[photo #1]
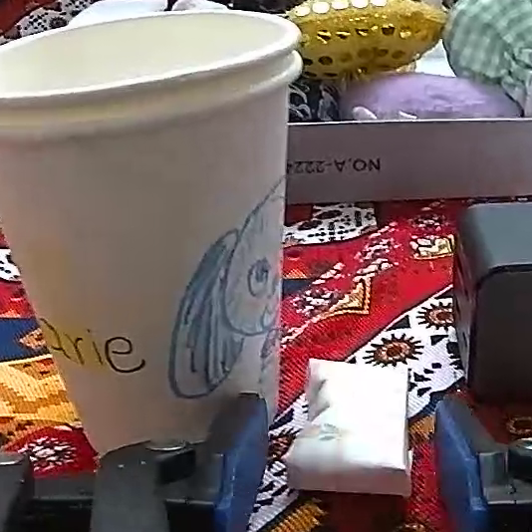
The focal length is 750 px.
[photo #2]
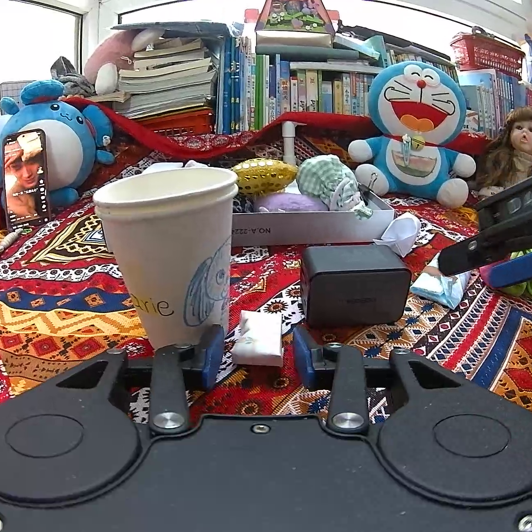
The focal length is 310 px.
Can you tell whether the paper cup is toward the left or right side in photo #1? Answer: left
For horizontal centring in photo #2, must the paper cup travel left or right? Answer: right
